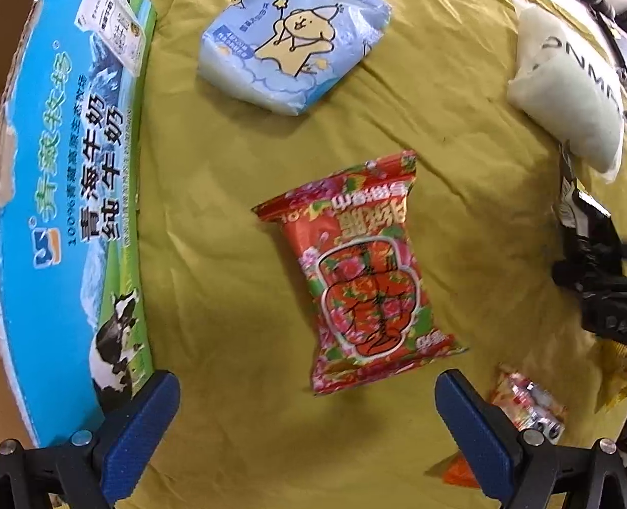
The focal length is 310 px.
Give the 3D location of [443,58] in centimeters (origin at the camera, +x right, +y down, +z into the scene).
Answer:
(6.7, -10.3, 12.7)

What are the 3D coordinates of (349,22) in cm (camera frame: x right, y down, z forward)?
(1.7, -11.0, 11.6)

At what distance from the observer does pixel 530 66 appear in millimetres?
118

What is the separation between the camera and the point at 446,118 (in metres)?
0.135

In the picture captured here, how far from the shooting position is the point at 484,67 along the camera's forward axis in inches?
4.93

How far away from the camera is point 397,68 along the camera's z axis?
0.132 m

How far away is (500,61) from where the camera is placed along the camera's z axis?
12.4cm

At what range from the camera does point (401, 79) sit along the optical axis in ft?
0.435

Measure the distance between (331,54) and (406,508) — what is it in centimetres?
25.1

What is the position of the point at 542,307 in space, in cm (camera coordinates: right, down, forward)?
(13.2, 2.7, 14.0)

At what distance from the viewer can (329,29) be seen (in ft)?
0.381

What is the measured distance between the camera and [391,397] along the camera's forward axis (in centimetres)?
13.8

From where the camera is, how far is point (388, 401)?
138 mm
